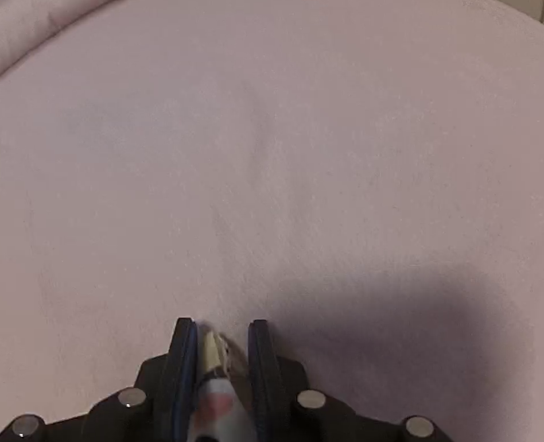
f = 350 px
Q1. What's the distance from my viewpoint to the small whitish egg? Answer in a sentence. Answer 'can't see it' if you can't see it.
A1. can't see it

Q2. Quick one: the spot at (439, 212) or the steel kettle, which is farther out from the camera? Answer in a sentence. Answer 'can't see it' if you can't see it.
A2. can't see it

